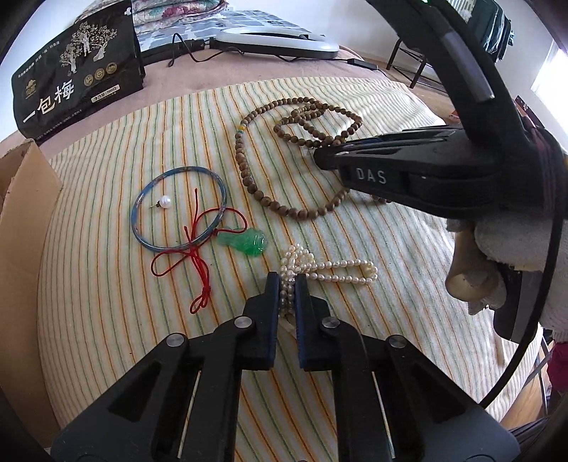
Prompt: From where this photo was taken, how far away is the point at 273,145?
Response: Around 17.1 centimetres.

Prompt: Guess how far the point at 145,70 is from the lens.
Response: Around 25.1 centimetres.

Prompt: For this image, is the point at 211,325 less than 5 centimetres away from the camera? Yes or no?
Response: No.

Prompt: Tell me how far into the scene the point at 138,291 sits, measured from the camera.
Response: Around 10.4 centimetres.

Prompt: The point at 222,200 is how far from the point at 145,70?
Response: Around 34.1 centimetres.

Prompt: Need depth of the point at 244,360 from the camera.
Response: Around 6.2 centimetres.

